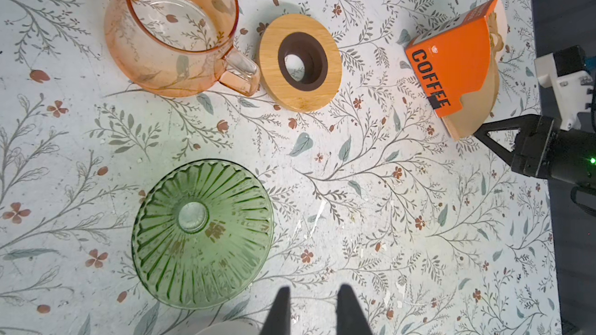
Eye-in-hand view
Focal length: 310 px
To slip past the green dripper at pixel (x=202, y=233) without contact, should the gripper travel along the left or right part of the frame?
Answer:
right
Measuring in pixels up from the bottom edge of the photo, is the amber pitcher at pixel (x=167, y=18) at a greater height than the green dripper at pixel (x=202, y=233)?
Answer:
yes
